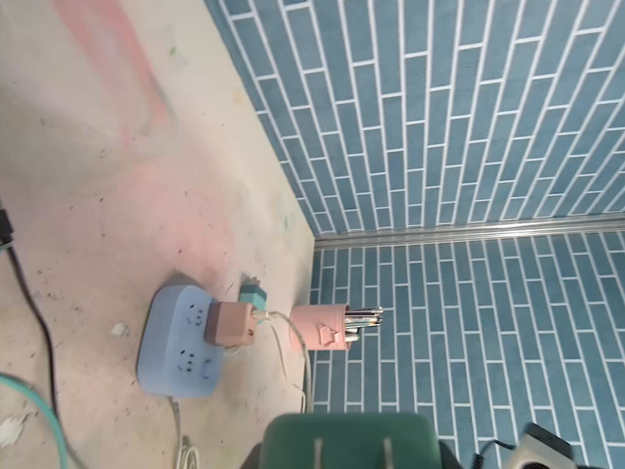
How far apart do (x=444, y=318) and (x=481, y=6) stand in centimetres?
59.2

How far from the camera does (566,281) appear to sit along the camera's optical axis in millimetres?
741

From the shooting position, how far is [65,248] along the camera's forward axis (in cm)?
26.3

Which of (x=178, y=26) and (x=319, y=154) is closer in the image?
(x=178, y=26)

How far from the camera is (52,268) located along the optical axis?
0.831 ft

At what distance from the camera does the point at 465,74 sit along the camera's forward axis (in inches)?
21.17

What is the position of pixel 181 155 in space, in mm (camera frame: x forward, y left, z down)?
(393, 139, -78)

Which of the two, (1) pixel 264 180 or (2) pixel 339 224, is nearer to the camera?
(1) pixel 264 180

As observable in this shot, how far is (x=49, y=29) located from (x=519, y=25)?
1.758 ft

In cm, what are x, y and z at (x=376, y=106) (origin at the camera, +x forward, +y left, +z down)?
(60.8, -11.8, -21.0)

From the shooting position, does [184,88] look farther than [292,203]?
No

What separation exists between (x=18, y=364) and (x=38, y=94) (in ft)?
0.542

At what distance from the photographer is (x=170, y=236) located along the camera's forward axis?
14.40 inches

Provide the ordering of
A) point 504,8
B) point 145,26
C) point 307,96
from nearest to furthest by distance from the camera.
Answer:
1. point 145,26
2. point 504,8
3. point 307,96

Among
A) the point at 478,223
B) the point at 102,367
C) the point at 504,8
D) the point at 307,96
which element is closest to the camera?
the point at 102,367

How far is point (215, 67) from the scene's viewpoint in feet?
1.562

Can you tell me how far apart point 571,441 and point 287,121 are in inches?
31.75

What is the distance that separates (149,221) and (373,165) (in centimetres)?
49.6

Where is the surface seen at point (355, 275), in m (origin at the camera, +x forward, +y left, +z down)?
(0.898, -0.120, 0.106)

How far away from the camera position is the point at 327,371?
0.811m

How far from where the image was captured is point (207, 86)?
0.452 metres

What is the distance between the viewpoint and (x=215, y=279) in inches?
17.21

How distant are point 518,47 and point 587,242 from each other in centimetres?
53.5
